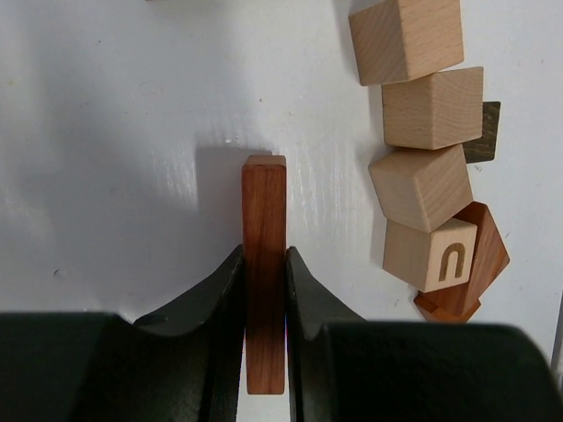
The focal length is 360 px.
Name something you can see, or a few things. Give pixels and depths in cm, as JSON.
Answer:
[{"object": "flat reddish-brown block", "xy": [264, 218], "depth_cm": 12.1}]

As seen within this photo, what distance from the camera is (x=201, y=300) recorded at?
90 mm

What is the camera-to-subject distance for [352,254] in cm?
17.8

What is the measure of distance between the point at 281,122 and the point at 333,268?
0.075m

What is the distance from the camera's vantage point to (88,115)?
4.55 inches

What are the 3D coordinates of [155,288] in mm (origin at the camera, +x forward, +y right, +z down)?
(139, -49, 30)

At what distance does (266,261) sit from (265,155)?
0.133 feet

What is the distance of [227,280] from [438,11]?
121mm

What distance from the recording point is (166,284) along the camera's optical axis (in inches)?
5.52

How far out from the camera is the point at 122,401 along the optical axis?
0.039 metres

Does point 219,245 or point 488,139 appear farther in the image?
point 488,139

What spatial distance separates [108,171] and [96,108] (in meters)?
0.021

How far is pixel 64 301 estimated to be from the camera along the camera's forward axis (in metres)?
0.126

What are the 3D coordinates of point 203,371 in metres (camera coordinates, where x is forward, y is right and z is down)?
(0.061, -0.013, 0.027)

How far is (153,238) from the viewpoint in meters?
0.134

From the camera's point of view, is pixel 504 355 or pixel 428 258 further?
pixel 428 258

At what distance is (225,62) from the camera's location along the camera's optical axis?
130mm

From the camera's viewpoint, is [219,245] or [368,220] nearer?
[219,245]
